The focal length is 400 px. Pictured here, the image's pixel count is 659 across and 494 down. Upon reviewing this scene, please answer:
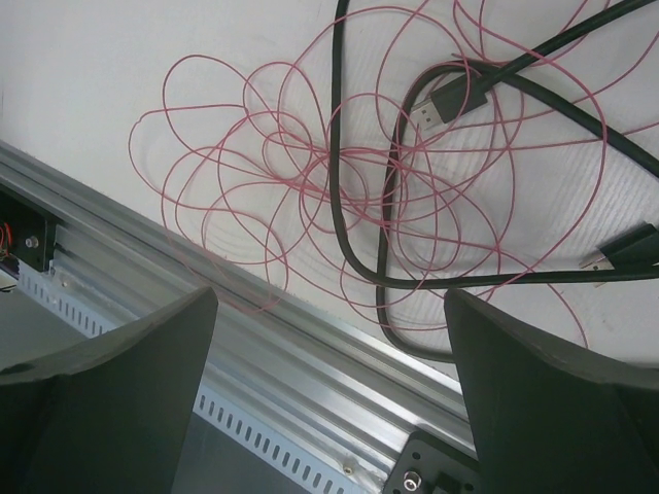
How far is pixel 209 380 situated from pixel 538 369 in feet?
1.125

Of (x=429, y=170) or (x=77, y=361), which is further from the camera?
(x=429, y=170)

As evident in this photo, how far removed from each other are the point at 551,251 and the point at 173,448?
0.220 metres

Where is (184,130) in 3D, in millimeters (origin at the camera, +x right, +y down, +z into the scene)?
(-119, -100, 327)

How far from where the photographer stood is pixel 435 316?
27.3cm

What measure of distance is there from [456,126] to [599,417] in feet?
0.681

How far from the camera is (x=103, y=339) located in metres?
0.095

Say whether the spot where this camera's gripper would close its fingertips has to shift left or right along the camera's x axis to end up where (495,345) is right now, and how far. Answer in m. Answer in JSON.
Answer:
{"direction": "right", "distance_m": 0.044}

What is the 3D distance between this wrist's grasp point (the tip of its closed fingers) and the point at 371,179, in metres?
0.141

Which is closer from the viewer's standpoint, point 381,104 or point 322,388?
point 381,104

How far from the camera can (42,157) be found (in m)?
0.411

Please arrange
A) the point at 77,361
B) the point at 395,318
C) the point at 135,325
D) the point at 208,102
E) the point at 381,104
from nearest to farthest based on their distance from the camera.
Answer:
the point at 77,361, the point at 135,325, the point at 381,104, the point at 395,318, the point at 208,102

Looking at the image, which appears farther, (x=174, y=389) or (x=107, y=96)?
(x=107, y=96)

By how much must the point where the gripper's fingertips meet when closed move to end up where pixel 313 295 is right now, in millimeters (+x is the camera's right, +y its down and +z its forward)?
(-12, 16, 160)

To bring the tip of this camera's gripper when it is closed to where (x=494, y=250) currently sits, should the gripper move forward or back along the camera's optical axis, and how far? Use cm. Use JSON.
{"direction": "forward", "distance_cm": 9.8}

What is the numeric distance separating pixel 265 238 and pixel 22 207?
29.8cm

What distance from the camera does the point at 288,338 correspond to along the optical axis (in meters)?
0.330

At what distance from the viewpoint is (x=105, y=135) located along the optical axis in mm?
366

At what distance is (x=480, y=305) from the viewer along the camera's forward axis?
12.2cm

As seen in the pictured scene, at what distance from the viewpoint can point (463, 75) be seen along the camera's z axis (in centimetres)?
22.6

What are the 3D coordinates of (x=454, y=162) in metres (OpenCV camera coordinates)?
(0.076, -0.056, 0.246)

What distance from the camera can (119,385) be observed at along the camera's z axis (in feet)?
0.277

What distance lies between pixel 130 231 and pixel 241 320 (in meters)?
0.143

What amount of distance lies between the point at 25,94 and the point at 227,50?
0.833ft

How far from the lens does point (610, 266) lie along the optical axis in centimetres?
22.2

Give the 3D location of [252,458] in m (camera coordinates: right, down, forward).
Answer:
(-0.072, 0.191, 0.371)

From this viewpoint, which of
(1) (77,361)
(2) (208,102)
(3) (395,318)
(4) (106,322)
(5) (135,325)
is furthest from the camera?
(4) (106,322)
